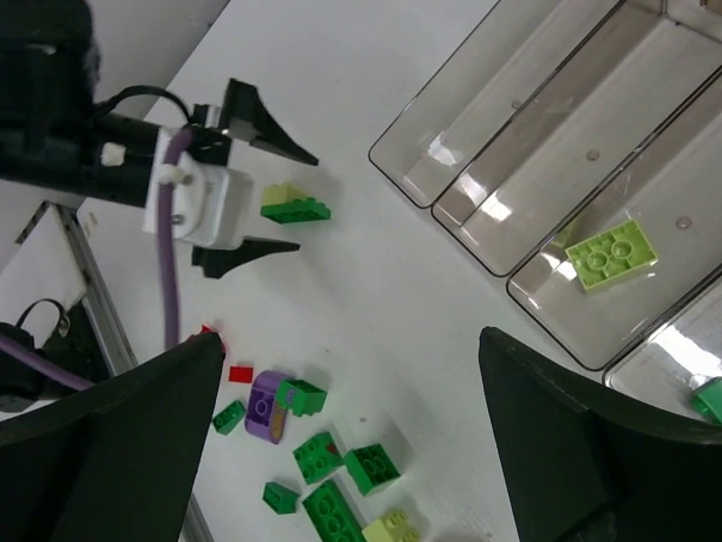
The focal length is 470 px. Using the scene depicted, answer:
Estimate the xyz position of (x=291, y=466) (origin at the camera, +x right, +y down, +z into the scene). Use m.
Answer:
(-0.063, 0.179, 0.428)

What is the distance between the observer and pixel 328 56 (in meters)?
0.509

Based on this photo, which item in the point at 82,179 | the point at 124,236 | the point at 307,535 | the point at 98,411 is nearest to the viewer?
the point at 98,411

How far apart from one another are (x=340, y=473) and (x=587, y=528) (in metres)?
0.355

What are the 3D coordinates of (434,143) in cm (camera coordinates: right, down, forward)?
(6.6, -11.3, 42.1)

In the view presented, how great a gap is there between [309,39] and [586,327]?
0.420 meters

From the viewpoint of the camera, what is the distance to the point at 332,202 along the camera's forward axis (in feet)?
1.530

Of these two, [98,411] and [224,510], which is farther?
[224,510]

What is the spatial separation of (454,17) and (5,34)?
35.7cm

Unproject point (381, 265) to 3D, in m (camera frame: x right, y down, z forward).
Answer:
(0.018, -0.005, 0.424)

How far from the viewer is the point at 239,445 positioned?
0.463 m

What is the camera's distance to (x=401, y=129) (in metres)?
0.443

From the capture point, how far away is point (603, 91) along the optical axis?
35.6 centimetres

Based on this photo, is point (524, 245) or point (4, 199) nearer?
point (524, 245)

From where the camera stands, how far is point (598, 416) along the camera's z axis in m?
0.077

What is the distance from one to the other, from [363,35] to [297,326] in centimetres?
30.7

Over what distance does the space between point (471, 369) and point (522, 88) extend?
0.768 feet

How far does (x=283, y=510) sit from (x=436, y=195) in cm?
30.6

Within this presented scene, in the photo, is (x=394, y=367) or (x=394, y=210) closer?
(x=394, y=367)

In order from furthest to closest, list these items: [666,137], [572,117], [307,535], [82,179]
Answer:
1. [307,535]
2. [572,117]
3. [666,137]
4. [82,179]

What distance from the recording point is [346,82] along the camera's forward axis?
48.9cm

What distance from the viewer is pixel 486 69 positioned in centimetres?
41.0

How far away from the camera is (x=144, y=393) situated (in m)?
0.098
